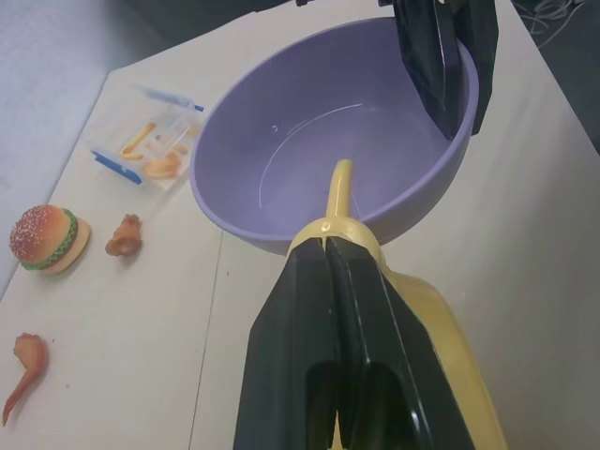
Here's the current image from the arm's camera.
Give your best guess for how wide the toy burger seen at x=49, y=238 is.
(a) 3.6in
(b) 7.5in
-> (a)
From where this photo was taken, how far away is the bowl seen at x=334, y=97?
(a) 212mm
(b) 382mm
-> (a)
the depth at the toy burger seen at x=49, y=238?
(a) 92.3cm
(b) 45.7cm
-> (b)
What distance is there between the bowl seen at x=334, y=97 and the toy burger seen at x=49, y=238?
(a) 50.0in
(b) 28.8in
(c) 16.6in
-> (c)
